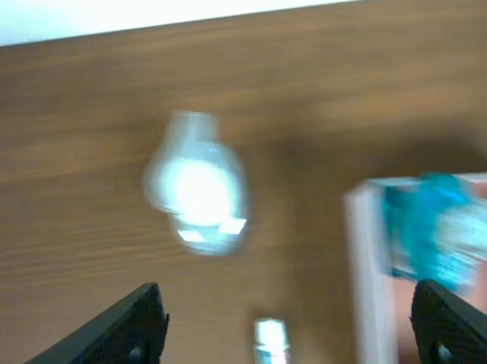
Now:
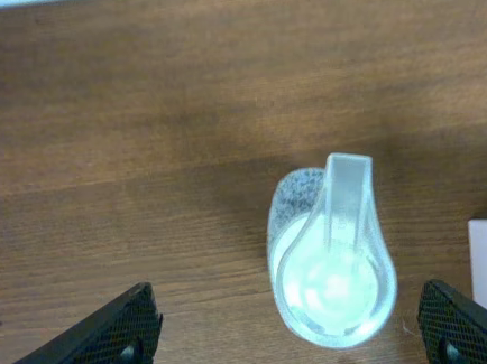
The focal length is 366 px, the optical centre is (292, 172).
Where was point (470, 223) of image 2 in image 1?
[347, 195]
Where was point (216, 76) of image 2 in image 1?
[162, 94]
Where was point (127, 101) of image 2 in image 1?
[95, 112]
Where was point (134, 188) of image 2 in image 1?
[97, 176]
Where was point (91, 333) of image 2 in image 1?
on the gripper
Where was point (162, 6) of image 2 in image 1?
[125, 45]
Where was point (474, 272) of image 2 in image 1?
[352, 234]
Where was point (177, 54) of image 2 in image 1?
[135, 79]
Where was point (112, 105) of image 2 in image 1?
[84, 116]
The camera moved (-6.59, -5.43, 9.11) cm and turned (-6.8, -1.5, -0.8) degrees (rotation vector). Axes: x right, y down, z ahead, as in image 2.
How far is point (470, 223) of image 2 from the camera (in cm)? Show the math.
Same point in image 1: (347, 195)
Lens distortion: small
Corrected for the turn = (347, 195) rotated by (6.8, 1.5, 0.8) degrees = (357, 152)
Parallax in x = 357 - 470 = -113 px
Pixels from centre = 357 - 292 = 65 px
Depth = (focal length × move right - pixels from centre × move ahead) / parallax = (366 × (-6.59) - 65 × 9.11) / (-113) = (-2411.94 - 592.15) / (-113) = -3004.09 / (-113) = 26.6 cm
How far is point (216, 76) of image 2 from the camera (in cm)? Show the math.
Same point in image 1: (162, 94)
Lens distortion: small
Corrected for the turn = (162, 94) rotated by (6.8, 1.5, 0.8) degrees = (170, 46)
Parallax in x = 170 - 216 = -46 px
Pixels from centre = 170 - 292 = -122 px
Depth = (focal length × move right - pixels from centre × move ahead) / parallax = (366 × (-6.59) - (-122) × 9.11) / (-46) = (-2411.94 - (-1111.42)) / (-46) = -1300.52 / (-46) = 28.3 cm
